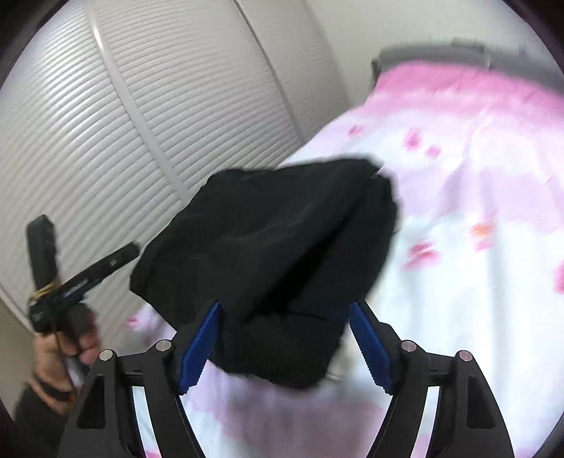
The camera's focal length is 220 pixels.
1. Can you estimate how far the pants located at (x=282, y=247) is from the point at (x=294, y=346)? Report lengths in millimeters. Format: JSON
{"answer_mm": 68}
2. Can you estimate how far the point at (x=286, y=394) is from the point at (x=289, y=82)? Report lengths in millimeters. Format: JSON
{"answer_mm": 1555}
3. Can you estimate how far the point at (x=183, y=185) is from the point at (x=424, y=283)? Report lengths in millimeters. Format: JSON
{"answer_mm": 897}
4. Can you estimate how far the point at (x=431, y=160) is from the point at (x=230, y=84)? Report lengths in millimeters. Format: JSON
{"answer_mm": 1032}
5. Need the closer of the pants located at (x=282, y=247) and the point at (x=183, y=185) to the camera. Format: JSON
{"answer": "pants located at (x=282, y=247)"}
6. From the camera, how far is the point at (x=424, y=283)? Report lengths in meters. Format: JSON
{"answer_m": 0.170}
